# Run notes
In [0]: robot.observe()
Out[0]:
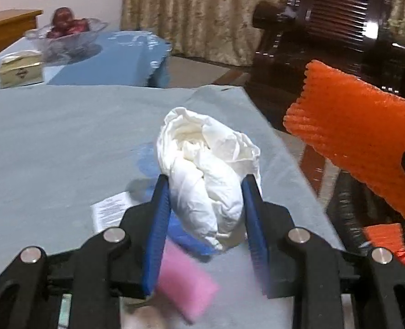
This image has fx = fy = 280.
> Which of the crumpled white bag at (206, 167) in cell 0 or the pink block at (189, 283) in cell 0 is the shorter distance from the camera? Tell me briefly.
The crumpled white bag.
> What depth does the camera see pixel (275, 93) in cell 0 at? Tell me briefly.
Estimated at 1328 mm.
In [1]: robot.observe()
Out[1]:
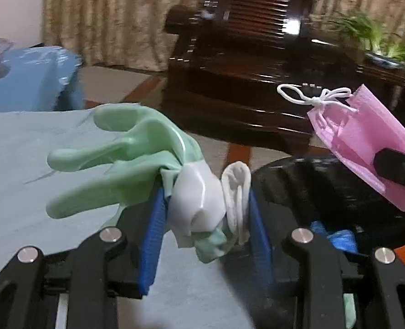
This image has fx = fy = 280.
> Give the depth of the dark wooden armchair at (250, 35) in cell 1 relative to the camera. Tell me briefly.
Maybe 1618 mm.
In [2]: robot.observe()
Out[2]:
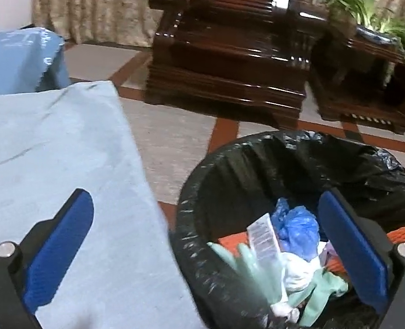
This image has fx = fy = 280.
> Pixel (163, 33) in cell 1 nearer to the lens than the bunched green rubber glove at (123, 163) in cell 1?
no
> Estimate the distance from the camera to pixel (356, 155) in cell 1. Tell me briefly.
Close to 155 mm.
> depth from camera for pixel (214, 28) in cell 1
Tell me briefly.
About 1631 mm from the camera.
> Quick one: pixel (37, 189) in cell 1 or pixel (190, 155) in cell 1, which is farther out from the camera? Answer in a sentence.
Pixel (37, 189) in cell 1 lies farther out.
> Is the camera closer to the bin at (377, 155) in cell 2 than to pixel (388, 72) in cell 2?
yes
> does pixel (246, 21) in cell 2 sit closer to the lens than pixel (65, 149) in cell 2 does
no
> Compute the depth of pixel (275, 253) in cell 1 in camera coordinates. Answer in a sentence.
I'd estimate 77 mm.
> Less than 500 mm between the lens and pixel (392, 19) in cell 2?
no
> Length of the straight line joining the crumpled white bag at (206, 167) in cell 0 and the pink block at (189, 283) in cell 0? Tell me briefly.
Estimated: 153 mm.
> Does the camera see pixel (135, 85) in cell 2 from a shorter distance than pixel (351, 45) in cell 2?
no
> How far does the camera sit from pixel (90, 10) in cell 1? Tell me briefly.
1932 mm from the camera.
